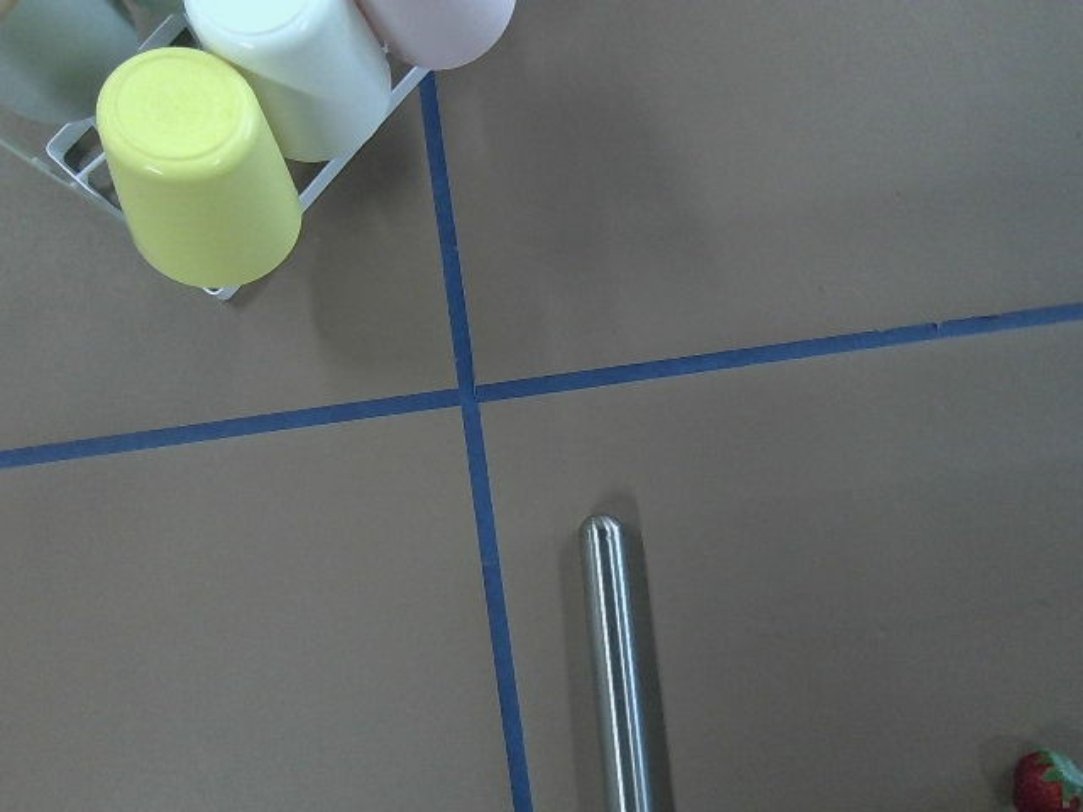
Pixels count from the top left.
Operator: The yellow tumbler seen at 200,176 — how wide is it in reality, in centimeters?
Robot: 6.4 centimeters
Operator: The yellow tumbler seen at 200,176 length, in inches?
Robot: 3.9 inches
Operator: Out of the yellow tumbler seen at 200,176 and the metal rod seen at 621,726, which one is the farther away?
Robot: the metal rod
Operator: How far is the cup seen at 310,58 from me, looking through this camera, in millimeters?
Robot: 308 millimeters
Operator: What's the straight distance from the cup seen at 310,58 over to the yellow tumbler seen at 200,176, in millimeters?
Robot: 65 millimeters
